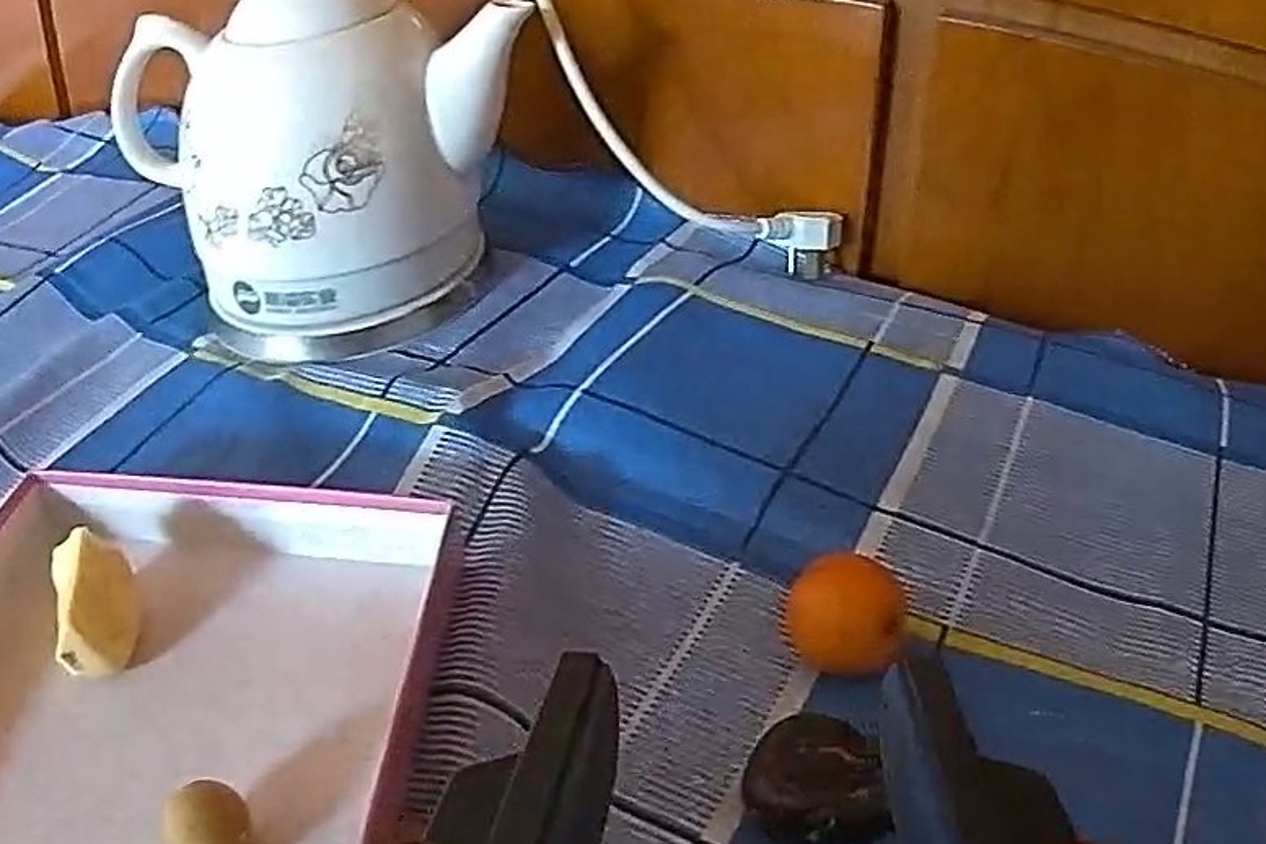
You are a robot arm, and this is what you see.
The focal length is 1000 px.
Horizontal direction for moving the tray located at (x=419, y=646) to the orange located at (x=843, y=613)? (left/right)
Right.

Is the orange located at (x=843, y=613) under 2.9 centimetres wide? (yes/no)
No.

